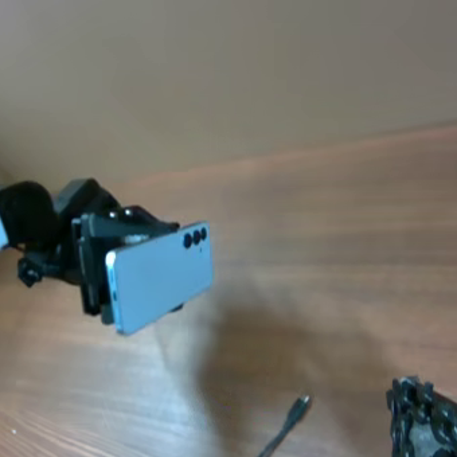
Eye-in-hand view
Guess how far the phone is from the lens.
380 mm
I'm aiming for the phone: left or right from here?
left
